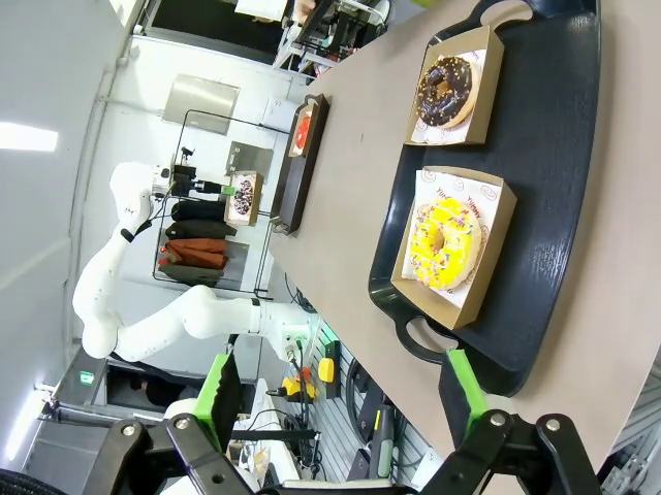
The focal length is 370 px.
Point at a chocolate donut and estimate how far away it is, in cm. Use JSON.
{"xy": [446, 87], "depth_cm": 39.3}
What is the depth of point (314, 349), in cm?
107.9
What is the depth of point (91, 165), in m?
3.636
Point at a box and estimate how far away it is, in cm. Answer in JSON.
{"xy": [452, 317], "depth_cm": 34.7}
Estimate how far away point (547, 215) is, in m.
0.286
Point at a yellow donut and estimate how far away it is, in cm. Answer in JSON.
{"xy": [446, 234], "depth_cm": 36.2}
